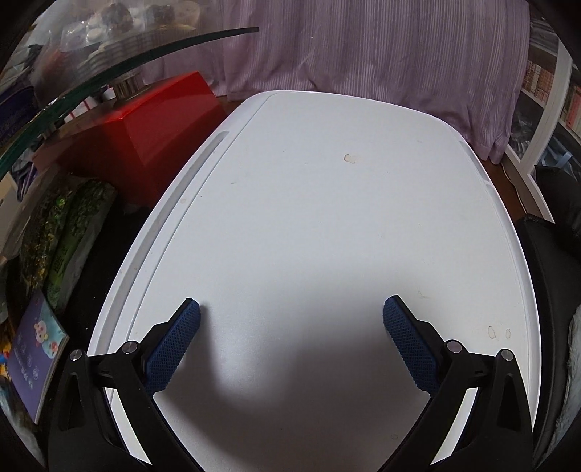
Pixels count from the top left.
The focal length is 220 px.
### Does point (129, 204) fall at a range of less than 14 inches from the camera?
yes

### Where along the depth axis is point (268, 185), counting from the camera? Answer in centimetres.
Roughly 17.0 centimetres from the viewpoint.

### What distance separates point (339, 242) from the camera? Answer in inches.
Depth: 5.6 inches.

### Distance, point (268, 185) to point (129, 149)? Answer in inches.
I'd say 5.8 inches.

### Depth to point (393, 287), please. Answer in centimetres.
Depth: 12.2 centimetres.

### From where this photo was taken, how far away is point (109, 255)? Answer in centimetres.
It's 17.9 centimetres away.

